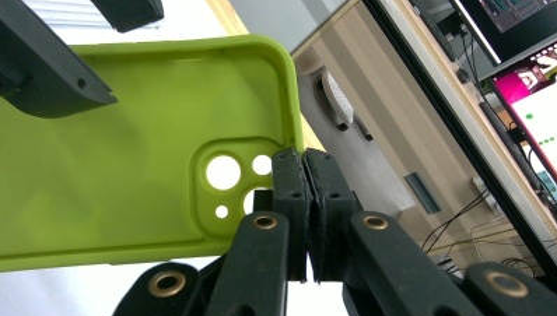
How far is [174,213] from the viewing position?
0.094 m

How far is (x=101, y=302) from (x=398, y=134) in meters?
1.393

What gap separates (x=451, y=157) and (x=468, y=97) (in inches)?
10.19

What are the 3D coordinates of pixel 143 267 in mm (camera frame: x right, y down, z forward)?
(-105, 86, 235)

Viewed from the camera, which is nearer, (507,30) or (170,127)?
(170,127)

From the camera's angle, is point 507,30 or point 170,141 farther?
point 507,30

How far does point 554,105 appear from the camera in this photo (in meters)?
1.333

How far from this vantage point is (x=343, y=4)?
1.329m

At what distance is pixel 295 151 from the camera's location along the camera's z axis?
9.3 cm

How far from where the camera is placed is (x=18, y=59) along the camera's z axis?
72mm

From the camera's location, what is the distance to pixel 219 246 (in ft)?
0.304

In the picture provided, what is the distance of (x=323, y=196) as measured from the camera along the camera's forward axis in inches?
2.93

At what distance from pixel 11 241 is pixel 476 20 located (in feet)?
5.924

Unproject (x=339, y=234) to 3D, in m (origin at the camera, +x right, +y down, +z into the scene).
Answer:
(0.015, 0.019, 0.075)

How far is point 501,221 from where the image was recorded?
1265 millimetres

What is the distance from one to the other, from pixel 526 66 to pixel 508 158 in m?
0.491

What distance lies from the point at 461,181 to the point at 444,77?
45.5 cm

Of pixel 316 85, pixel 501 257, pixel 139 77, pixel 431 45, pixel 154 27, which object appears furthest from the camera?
pixel 316 85

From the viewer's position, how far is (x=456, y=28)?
1569 mm

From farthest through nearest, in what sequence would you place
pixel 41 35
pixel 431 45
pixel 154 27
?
pixel 431 45
pixel 154 27
pixel 41 35

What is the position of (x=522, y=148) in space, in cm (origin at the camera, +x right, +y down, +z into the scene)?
(118.9, -4.4, 148.8)

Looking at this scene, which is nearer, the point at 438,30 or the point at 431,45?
the point at 431,45

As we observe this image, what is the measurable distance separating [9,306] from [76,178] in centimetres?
15.3
